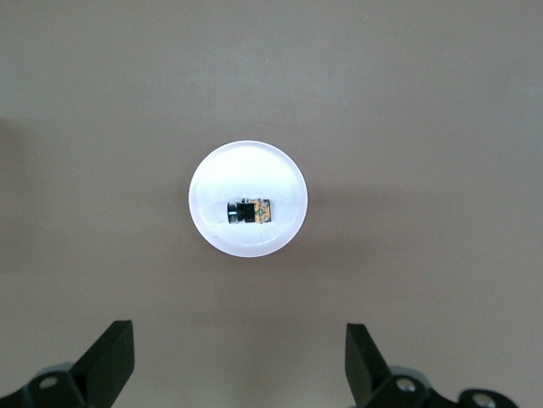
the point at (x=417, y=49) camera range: 541 mm.
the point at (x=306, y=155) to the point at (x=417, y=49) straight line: 229 mm.
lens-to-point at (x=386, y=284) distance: 611 mm.
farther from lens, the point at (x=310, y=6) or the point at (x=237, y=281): The point at (x=237, y=281).
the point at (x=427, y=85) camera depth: 551 mm.
